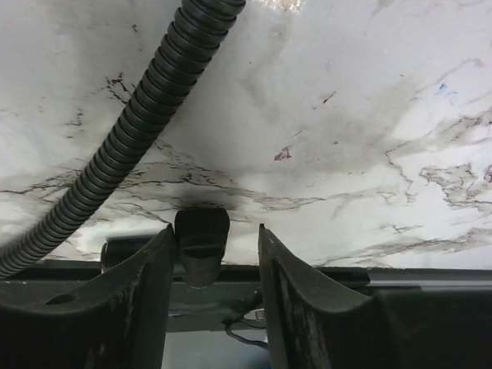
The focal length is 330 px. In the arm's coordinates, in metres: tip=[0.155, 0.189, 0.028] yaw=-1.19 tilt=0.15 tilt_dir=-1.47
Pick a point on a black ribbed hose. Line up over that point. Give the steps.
Black ribbed hose: at (205, 17)
Where the gripper would land: (216, 227)
Error right in the picture ~ 0.001 m
Error up in the picture ~ 0.094 m
Picture right, in the arm's axes = (cos(yaw), sin(yaw)) = (cos(-1.19), sin(-1.19)) = (0.372, -0.928)
Picture up, in the arm's axes = (-sin(yaw), cos(yaw)) = (0.928, 0.372)
Move = error right * picture right + error up * picture up = 0.001 * (0.372, -0.928) + 0.094 * (0.928, 0.372) = (0.088, 0.034) m
New position = tip + move = (0.155, 0.189) + (0.088, 0.034) = (0.243, 0.223) m
Length of the move = sqrt(0.088**2 + 0.034**2) = 0.094 m
Lined up to begin with (within 0.02 m)? 0.094 >= 0.02, so no
